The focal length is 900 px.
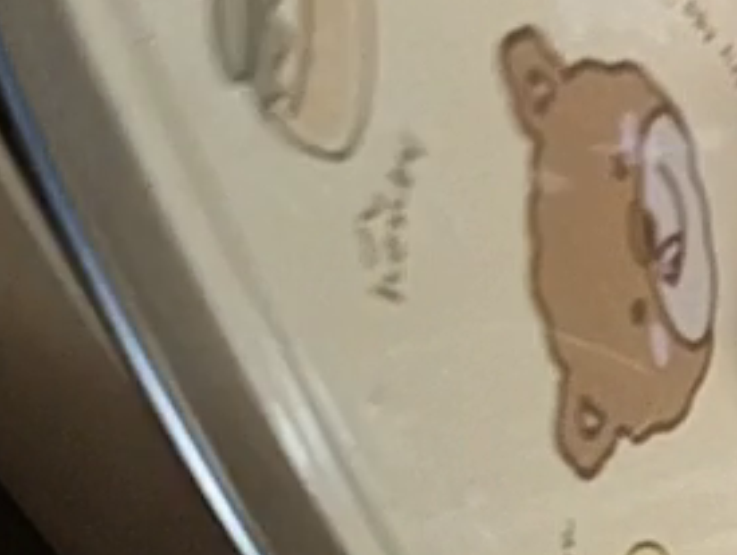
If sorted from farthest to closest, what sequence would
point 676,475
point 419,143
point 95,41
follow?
point 676,475 > point 419,143 > point 95,41

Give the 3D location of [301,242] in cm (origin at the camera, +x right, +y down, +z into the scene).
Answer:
(-0.6, -0.3, 7.8)

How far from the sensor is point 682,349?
0.117m

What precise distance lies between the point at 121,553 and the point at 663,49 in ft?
0.321

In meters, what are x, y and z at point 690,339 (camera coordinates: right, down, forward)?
(0.044, 0.008, 0.118)

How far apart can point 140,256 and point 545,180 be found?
0.048 meters

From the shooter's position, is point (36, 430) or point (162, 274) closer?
point (162, 274)

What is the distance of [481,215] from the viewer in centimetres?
9.3

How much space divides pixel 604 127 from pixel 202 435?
0.204ft

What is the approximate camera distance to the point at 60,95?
0.225 ft

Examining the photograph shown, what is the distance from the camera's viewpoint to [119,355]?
0.254 feet

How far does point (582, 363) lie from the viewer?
0.102m

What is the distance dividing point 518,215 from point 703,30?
2.16 inches

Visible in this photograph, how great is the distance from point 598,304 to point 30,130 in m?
0.067

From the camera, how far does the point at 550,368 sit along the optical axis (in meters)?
0.099

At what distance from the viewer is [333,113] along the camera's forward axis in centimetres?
8.1

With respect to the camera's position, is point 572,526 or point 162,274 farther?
point 572,526

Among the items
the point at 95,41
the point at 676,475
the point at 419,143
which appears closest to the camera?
the point at 95,41

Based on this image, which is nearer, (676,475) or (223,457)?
(223,457)

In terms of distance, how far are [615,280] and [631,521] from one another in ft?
0.100

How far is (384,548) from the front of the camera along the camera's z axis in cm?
8.1

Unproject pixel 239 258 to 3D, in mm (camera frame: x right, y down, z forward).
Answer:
(-11, -2, 73)

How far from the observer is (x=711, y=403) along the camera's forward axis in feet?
0.398
